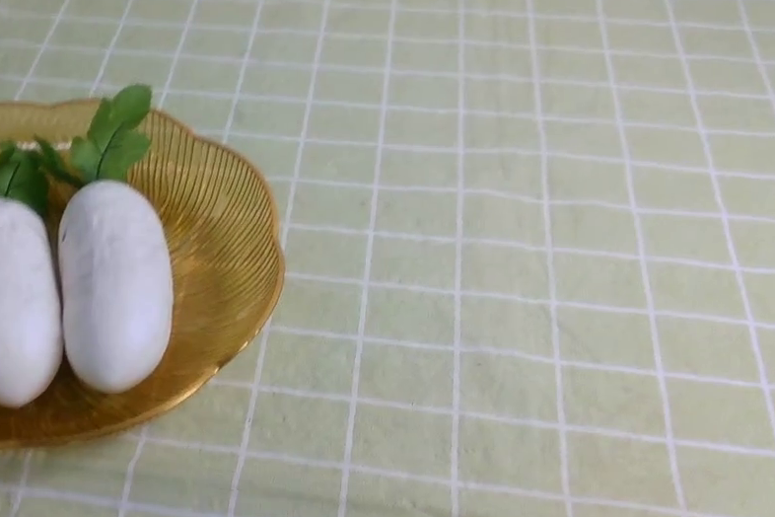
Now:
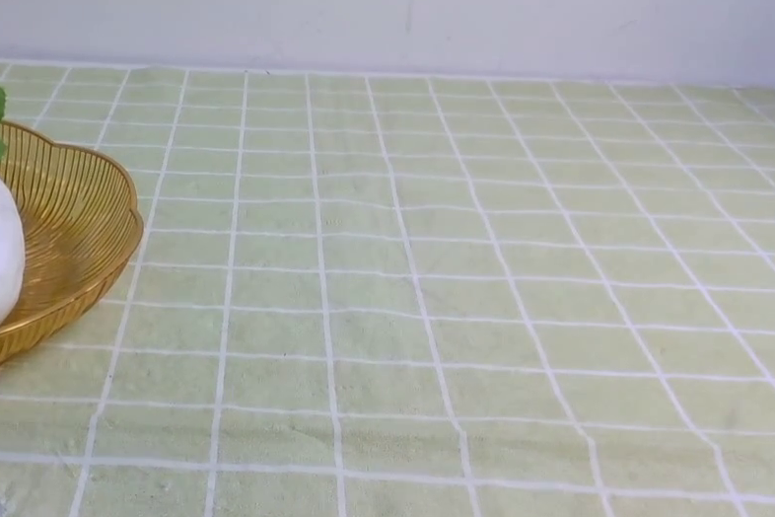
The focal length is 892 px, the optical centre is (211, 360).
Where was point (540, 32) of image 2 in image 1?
out of view
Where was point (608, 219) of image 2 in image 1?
[769, 228]
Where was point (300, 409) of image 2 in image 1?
[421, 475]
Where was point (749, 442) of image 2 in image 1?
out of view
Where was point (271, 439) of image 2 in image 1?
[393, 509]
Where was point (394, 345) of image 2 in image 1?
[520, 398]
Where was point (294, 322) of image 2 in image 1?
[424, 360]
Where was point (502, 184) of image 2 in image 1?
[662, 169]
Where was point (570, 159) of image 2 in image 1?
[743, 130]
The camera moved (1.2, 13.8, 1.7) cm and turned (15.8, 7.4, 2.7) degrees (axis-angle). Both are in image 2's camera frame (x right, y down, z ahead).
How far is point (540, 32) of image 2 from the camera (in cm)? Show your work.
In image 1: out of view, so can't triangulate
Depth ≈ 70.9 cm
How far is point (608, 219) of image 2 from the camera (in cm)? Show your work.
In image 1: (769, 228)
Lens distortion: small
With the camera's turn undone = (769, 228) rotated by (-15.8, -7.4, -2.7) degrees = (616, 455)
Parallax in y = 455 - 219 = 236 px
Pixels from centre = 455 - 360 = 95 px
Depth = (focal length · move down - pixels from centre · move ahead) / parallax = (892 · 13.8 - 95 · 1.7) / 236 = (12309.6 - 161.5) / 236 = 12148.1 / 236 = 51.5 cm
